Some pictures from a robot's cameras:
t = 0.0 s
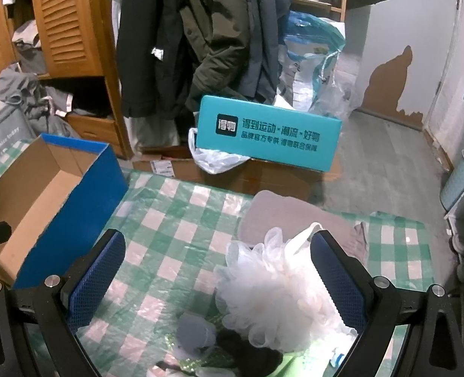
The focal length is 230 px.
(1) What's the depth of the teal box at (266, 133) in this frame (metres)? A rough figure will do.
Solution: 0.53 m
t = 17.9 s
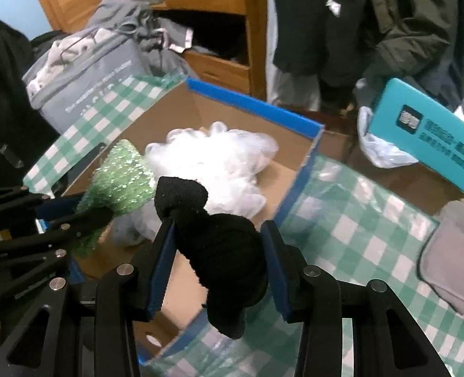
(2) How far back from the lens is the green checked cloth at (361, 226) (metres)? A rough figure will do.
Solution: 0.29 m
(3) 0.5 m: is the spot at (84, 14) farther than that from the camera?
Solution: Yes
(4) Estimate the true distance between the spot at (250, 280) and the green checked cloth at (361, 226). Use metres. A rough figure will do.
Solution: 0.26 m
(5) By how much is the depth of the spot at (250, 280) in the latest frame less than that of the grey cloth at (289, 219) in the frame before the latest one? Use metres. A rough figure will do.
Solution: 0.25 m
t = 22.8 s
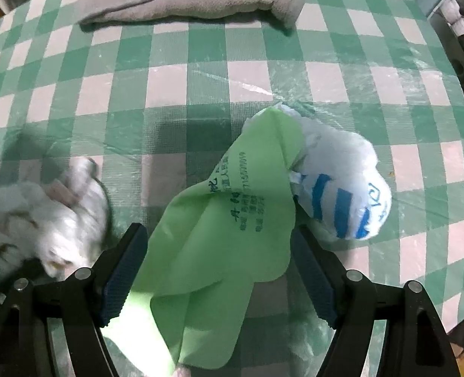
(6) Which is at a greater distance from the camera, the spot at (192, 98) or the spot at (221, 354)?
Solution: The spot at (192, 98)
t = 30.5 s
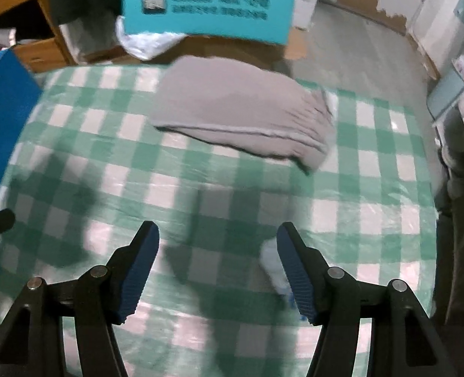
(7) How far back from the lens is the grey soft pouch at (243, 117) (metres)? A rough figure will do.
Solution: 0.22 m
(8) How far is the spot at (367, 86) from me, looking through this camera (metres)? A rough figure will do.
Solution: 0.80 m
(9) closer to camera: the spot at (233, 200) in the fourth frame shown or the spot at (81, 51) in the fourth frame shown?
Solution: The spot at (233, 200) in the fourth frame shown
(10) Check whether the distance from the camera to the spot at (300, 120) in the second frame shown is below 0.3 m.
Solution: Yes
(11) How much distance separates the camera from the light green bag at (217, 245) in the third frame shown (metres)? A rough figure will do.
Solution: 0.12 m
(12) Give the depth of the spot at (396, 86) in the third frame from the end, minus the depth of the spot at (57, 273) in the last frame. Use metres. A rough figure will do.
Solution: 0.14 m
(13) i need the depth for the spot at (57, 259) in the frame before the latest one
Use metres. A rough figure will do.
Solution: 0.11 m
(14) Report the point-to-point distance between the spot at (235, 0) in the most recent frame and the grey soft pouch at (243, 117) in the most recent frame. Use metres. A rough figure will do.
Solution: 0.29 m
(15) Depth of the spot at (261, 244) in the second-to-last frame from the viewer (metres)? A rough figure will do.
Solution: 0.13 m
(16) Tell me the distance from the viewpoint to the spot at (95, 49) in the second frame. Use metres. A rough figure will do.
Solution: 0.44 m
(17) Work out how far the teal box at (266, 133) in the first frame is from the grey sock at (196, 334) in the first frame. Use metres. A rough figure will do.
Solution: 0.44 m
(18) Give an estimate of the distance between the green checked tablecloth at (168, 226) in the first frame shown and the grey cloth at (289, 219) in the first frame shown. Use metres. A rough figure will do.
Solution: 0.19 m
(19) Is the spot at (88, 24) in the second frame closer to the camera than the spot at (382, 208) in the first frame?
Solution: Yes
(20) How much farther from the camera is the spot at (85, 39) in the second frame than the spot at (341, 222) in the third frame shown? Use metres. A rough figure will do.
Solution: 0.34 m
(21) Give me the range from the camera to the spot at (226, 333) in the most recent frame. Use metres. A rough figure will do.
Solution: 0.19 m
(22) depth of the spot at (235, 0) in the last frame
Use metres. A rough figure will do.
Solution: 0.33 m
